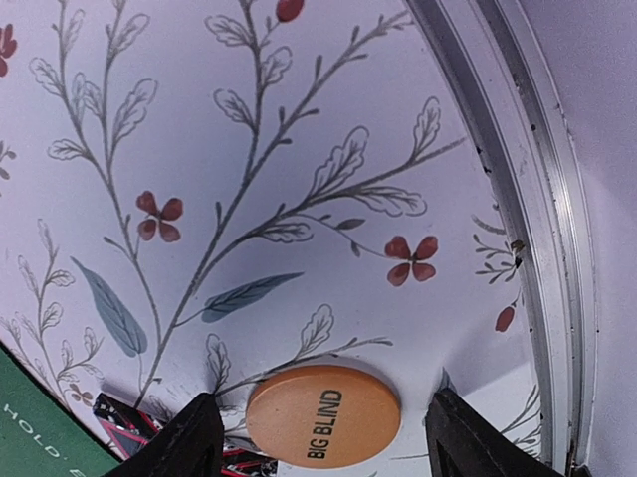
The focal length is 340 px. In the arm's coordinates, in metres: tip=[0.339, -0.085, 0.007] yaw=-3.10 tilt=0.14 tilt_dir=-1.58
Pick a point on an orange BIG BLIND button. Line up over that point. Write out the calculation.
Orange BIG BLIND button: pixel (313, 416)
Spot straight below the gripper: (324, 409)
Offset right in the image: about -0.004 m
Offset up in the image: about -0.001 m
Image right, in the arm's axes = (cos(yaw), sin(yaw)) = (cos(-3.10), sin(-3.10)) = (-0.999, -0.042)
Image up, in the arm's axes = (-sin(yaw), cos(yaw)) = (0.042, -0.999)
Move = offset right * image right + offset up * image up = -0.004 * (-0.999, -0.042) + (-0.001) * (0.042, -0.999) = (0.004, 0.001) m
New position = tip + move = (0.339, -0.085) + (0.004, 0.001) = (0.343, -0.084) m
Length of the move = sqrt(0.004^2 + 0.001^2) = 0.004 m
Lined up before the move (within 0.02 m)? 0.004 < 0.02, so yes
